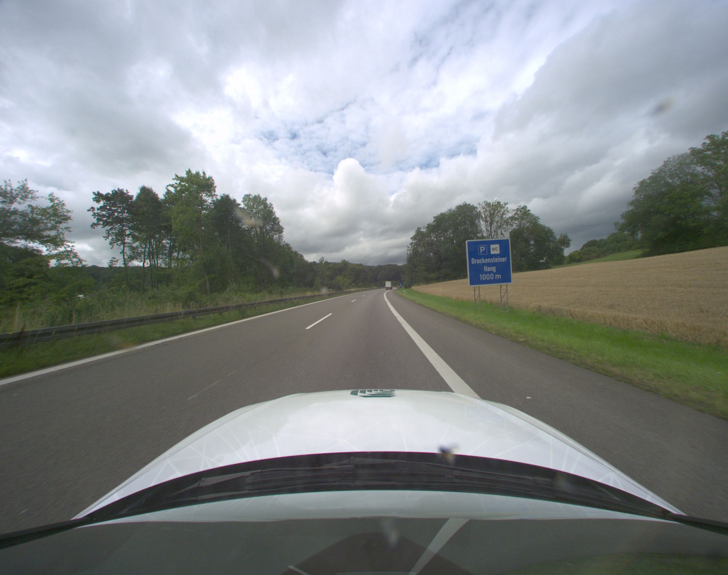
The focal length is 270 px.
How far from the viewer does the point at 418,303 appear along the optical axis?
24728mm

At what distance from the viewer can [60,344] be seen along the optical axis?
6205 mm

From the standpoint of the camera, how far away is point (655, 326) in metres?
9.90

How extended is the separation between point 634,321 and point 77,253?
1717 inches

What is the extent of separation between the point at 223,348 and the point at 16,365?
3515 millimetres

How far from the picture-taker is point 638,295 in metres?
15.2

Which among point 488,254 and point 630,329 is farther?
point 488,254

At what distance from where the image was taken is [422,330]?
9557 mm

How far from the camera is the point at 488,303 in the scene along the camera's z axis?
23.3 m

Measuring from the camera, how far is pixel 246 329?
1029 centimetres

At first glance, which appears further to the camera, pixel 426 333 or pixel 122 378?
pixel 426 333

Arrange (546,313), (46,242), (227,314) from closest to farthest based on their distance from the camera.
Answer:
1. (227,314)
2. (546,313)
3. (46,242)

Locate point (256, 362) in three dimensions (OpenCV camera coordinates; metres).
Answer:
(-2.31, 1.56, 5.60)

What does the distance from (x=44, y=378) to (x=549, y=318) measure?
17650mm

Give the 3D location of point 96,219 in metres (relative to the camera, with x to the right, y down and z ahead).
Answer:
(-41.60, -10.09, 41.61)

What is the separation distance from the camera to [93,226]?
41.3 metres

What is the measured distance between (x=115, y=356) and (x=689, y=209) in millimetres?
76981

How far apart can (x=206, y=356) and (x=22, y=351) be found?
11.8 ft

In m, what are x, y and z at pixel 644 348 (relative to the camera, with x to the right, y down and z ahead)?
(6.88, 1.53, 6.80)

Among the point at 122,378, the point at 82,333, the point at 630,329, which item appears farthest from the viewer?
the point at 630,329

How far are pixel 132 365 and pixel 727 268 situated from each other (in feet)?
114

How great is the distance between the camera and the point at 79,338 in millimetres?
6977

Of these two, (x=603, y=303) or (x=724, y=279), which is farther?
(x=724, y=279)
